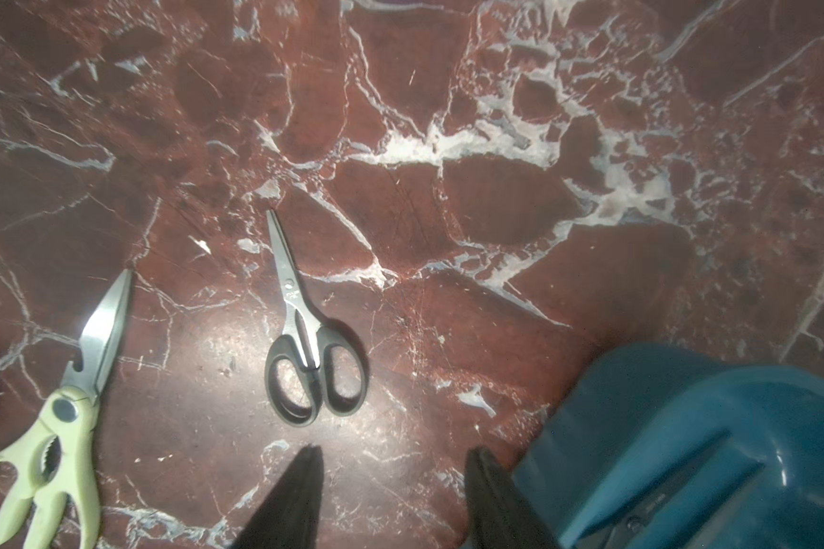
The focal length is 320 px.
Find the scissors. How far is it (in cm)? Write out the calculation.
Position in the image: (306, 347)
Edges: (274, 213), (321, 402)
Size in pixels = sqrt((321 - 274)^2 + (402 - 213)^2) = 195 px
Real size ≈ 10.6 cm
Depth = focal length * real size / size in pixels = 320 * 10.6 / 195 = 17.4 cm
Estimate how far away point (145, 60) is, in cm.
16.9
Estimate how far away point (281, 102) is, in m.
0.171
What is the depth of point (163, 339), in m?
0.191
